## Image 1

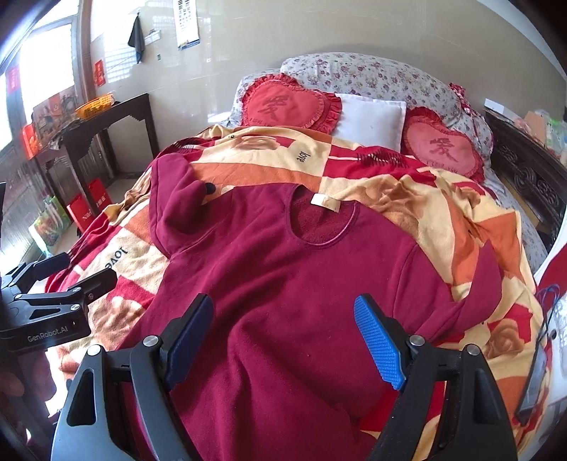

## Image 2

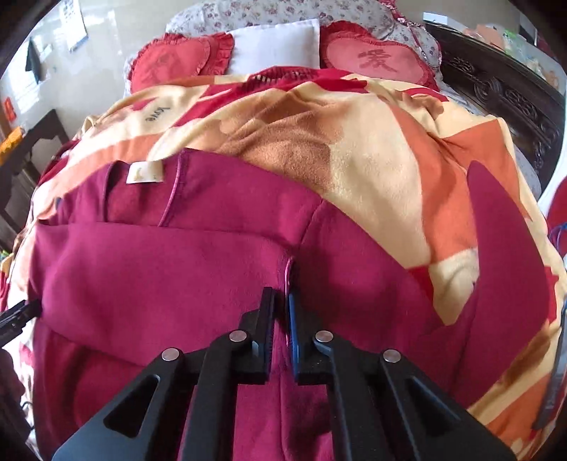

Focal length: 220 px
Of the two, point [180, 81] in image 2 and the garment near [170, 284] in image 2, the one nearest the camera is the garment near [170, 284] in image 2.
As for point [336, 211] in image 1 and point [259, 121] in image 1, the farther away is point [259, 121] in image 1.
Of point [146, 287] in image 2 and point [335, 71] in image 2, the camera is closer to point [146, 287] in image 2.
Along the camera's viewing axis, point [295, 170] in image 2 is 5.9 inches out.
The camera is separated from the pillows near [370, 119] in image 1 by 27.4 inches.
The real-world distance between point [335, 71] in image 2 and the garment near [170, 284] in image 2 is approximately 16.5 inches.
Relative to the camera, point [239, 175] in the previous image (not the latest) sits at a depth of 16.6 inches.
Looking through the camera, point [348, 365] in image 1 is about 8.0 inches away.
